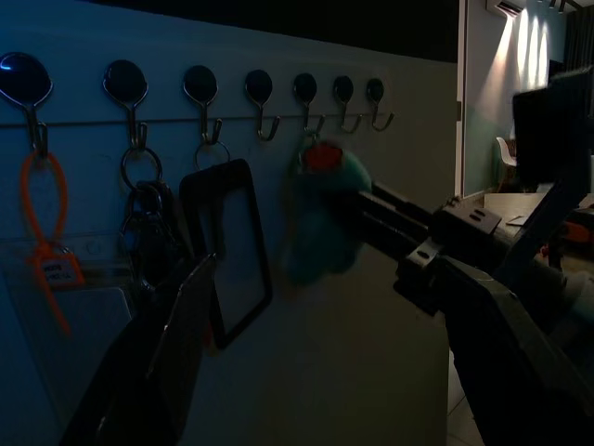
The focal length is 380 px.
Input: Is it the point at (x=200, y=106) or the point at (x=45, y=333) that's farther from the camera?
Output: the point at (x=200, y=106)
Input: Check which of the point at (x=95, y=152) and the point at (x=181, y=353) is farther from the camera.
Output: the point at (x=95, y=152)
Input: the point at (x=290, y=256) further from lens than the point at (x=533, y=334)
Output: yes
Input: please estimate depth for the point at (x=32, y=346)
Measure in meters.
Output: 0.143 metres
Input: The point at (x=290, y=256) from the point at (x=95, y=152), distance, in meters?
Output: 0.129 metres
